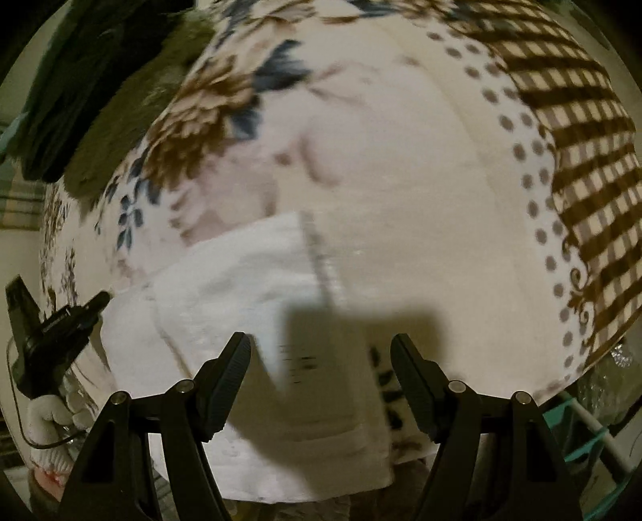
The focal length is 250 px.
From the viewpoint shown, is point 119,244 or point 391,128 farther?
point 119,244

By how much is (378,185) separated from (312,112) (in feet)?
0.231

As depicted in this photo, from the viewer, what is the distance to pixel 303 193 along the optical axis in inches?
5.95

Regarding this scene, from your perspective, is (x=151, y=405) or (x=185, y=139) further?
(x=185, y=139)

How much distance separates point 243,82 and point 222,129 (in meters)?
0.049

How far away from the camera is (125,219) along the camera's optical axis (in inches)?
8.93

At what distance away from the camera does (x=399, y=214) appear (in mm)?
135

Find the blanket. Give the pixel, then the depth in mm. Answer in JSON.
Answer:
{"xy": [401, 168], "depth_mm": 131}

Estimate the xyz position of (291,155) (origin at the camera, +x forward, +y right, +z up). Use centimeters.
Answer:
(15.1, -1.8, 7.8)

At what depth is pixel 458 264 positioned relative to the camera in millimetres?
126

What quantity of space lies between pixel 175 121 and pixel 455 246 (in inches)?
11.09

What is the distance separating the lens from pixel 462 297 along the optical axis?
126 mm

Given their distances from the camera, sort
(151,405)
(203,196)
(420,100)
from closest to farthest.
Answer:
1. (151,405)
2. (420,100)
3. (203,196)

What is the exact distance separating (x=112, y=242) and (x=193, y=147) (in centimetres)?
18.5

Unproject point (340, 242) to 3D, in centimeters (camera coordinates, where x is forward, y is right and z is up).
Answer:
(14.7, 1.3, 1.8)

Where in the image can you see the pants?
[249,305]

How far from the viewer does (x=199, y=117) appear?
0.589 ft

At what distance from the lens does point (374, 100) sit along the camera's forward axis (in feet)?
0.426

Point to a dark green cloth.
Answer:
(80, 80)

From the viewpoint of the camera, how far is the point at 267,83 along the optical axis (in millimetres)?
153
